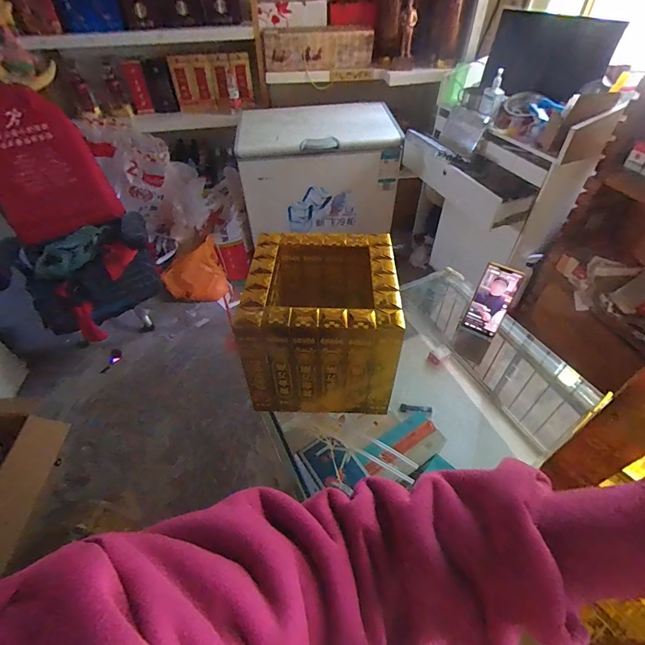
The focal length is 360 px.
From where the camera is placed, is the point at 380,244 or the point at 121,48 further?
the point at 121,48

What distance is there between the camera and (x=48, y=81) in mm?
1528

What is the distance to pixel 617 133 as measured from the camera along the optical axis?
1.172 m

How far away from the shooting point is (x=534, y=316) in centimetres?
168.4

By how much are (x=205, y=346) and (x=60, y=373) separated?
0.649 meters

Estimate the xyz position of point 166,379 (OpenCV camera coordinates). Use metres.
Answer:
(-0.683, 0.249, 1.593)

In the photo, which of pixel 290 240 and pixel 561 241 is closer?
pixel 290 240

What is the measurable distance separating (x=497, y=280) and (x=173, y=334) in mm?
1466

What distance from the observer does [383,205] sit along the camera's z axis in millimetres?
1762

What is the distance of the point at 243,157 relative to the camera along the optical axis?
153.2 centimetres

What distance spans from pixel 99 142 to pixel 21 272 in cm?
63.3

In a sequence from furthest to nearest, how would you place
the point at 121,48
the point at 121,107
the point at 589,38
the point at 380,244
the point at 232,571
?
1. the point at 121,107
2. the point at 121,48
3. the point at 589,38
4. the point at 380,244
5. the point at 232,571

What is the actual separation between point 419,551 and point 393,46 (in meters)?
2.066

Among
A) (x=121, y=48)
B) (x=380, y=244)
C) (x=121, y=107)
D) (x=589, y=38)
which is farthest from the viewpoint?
(x=121, y=107)

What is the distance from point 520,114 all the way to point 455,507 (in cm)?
167.4

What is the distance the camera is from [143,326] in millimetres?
1729

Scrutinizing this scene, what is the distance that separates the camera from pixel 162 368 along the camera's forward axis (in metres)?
1.626

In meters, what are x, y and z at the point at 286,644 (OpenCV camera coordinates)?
(-0.019, 0.168, 0.189)

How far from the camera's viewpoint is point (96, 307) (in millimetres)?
1547

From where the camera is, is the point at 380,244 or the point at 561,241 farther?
the point at 561,241

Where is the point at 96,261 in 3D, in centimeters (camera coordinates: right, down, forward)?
(-92.6, -25.1, 148.6)

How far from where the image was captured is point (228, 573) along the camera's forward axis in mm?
198

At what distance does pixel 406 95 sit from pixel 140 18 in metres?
1.258
